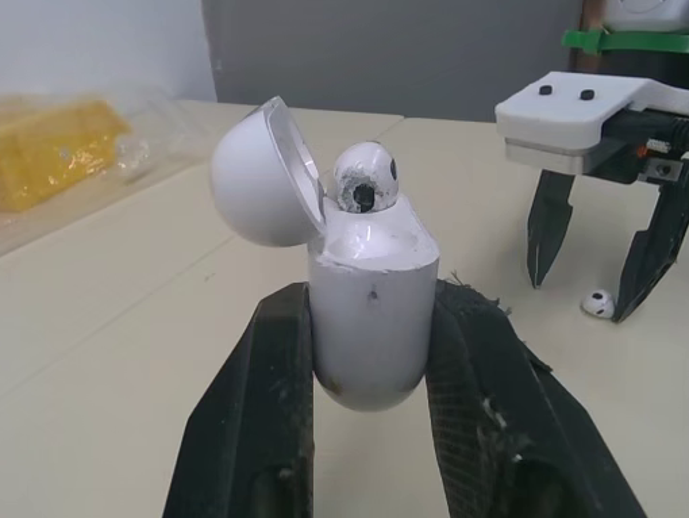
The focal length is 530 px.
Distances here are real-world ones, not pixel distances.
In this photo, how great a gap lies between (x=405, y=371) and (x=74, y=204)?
1.578 ft

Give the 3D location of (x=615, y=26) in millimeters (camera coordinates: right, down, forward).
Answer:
(124, -106, 242)

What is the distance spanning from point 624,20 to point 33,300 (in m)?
0.380

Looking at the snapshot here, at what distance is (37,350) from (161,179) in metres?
0.261

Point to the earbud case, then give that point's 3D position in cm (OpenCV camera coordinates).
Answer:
(366,319), at (0.3, 0.9, 7.8)

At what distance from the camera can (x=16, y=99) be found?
1.860 feet

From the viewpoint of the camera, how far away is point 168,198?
0.482 metres

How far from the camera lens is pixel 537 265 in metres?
0.300

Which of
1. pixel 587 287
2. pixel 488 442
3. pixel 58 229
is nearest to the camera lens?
pixel 488 442

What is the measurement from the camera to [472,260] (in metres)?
0.335

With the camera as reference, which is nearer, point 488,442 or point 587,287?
point 488,442

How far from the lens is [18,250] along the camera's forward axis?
41.3 centimetres

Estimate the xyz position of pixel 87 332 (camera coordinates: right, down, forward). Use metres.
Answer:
(-0.156, 0.044, 0.312)

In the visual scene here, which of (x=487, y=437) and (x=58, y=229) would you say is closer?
(x=487, y=437)

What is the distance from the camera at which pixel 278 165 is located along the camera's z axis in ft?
0.247

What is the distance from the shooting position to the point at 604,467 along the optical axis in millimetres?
61

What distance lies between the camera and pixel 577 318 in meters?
0.283
